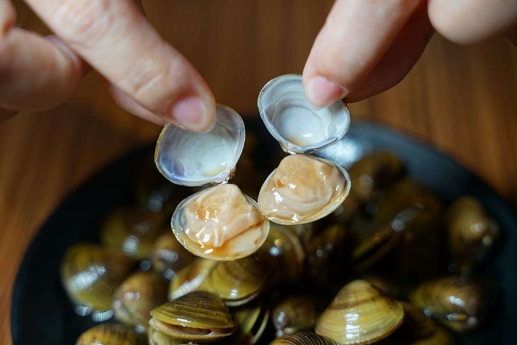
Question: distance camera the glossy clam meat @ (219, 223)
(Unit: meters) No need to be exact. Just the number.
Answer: 0.19

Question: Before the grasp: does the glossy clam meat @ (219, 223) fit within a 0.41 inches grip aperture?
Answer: No

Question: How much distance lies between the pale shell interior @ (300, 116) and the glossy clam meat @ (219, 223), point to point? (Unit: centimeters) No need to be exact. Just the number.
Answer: 4

